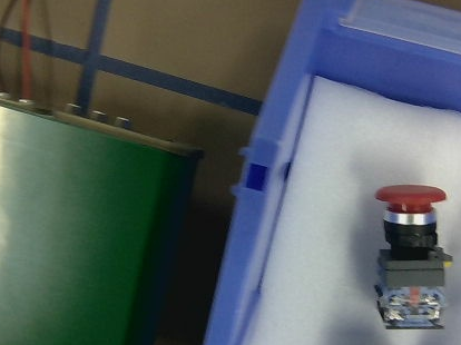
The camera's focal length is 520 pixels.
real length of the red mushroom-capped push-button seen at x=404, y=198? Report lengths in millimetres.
Roughly 37mm.
